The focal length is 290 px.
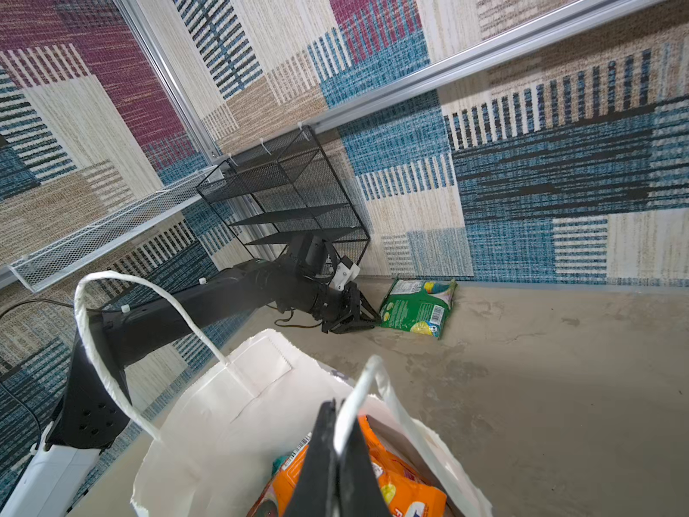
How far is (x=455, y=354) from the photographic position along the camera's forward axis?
0.49m

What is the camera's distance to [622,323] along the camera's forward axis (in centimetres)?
43.0

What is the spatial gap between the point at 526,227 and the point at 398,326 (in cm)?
28.7

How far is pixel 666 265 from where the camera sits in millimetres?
461

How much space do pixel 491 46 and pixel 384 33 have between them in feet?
0.58

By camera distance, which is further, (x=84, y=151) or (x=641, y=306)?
(x=84, y=151)

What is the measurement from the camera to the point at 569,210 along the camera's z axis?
48.8cm

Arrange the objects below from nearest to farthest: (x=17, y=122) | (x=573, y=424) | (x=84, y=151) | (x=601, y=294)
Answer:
(x=573, y=424) → (x=601, y=294) → (x=17, y=122) → (x=84, y=151)

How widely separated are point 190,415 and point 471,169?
1.753 ft

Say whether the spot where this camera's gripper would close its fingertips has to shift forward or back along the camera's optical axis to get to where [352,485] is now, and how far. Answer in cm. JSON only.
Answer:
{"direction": "back", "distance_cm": 3.2}

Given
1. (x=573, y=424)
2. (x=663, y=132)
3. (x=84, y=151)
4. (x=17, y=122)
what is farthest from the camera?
(x=84, y=151)

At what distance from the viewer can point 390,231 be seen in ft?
2.27

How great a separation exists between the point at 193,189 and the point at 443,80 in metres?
0.65

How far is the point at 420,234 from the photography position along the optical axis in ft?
2.15

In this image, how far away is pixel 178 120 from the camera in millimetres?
775

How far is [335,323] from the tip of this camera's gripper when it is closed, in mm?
451

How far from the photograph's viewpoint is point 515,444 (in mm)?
360

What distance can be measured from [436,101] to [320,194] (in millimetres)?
323

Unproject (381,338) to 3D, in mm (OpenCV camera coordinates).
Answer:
(72, 148, 579)

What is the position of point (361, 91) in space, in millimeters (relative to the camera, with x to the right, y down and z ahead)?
(30, -290, 538)

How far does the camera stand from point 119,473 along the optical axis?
1.841ft

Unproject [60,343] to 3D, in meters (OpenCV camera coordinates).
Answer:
(-0.595, 0.166, 0.588)

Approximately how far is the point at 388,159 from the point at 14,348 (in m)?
0.81

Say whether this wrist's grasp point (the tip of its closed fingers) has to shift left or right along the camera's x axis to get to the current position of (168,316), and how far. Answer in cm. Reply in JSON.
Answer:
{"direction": "left", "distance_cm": 21.7}

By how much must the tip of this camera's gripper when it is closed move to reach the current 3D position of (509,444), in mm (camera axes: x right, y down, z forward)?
(203, 161, 266)

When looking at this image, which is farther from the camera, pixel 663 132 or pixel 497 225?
pixel 497 225

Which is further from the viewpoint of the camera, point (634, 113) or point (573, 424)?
point (634, 113)
